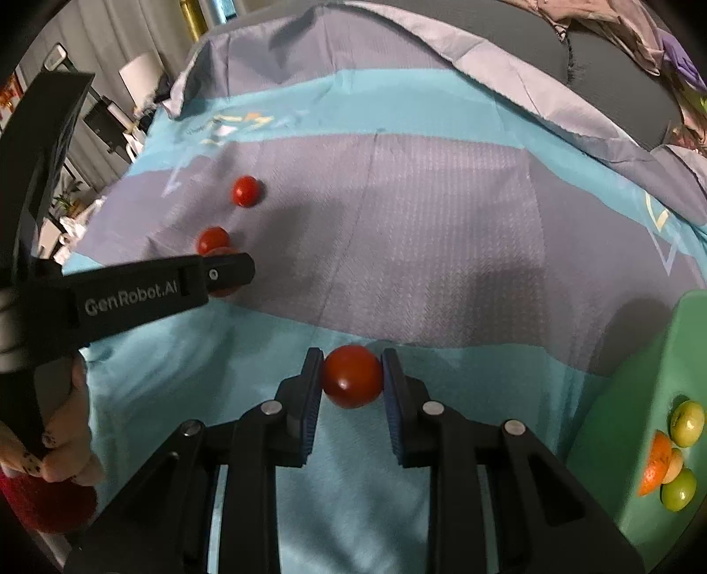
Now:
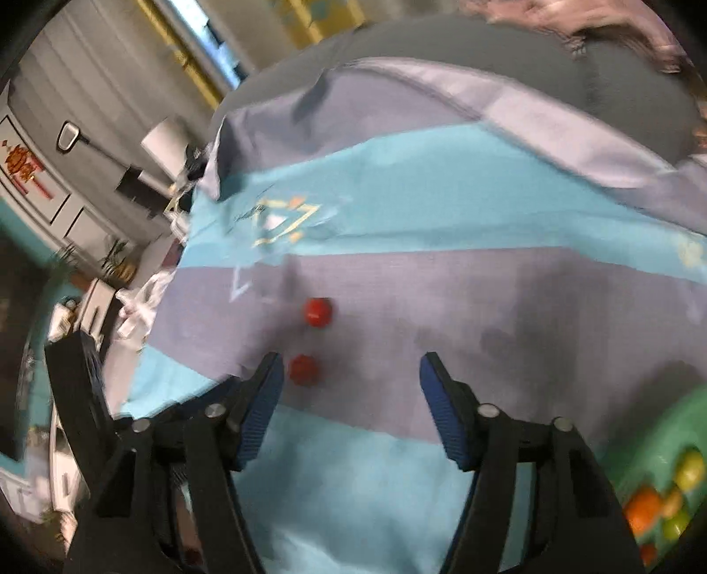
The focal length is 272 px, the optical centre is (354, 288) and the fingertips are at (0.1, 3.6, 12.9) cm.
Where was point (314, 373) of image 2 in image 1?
[225, 245]
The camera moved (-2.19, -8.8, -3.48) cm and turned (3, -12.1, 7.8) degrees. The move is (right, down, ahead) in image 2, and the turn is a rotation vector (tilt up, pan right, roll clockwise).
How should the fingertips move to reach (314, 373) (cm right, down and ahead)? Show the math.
Same point in image 1: (225, 245)
Lens distortion: small
With the camera's turn undone = (225, 245) rotated by (-3, 12.1, -7.8) degrees = (287, 275)
Disparity in y = 275 - 373 = -98 px
Pixels from centre = 275 - 288 = -13 px
Depth = (focal length * move down - pixels from centre * move ahead) / disparity = (272 * (-8.8) - (-13) * (-3.48)) / (-98) = (-2393.6 - 45.24) / (-98) = -2438.84 / (-98) = 24.9 cm
Right of the camera ≈ -3.9 cm
Down from the camera ≈ 8.1 cm
Offset = (right, down, depth) - fingertips = (-3.9, 8.1, 24.9) - (0.1, 3.6, 12.9) = (-4.0, 4.5, 12.0) cm
Is that point where the fingertips would close? no
